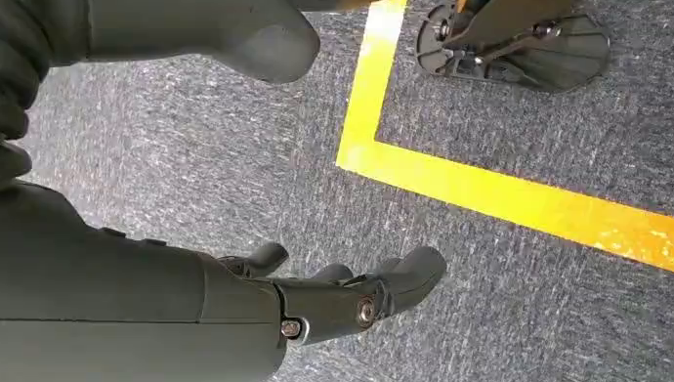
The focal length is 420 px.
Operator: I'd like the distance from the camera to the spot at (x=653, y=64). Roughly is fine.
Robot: Around 0.49 meters
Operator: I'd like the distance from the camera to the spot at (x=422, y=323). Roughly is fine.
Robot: Around 0.66 meters
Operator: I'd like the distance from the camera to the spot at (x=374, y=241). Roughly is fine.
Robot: Around 0.70 meters
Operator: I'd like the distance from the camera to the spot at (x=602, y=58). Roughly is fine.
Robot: Around 0.51 meters
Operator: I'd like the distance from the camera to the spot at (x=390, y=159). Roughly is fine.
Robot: Around 0.67 meters
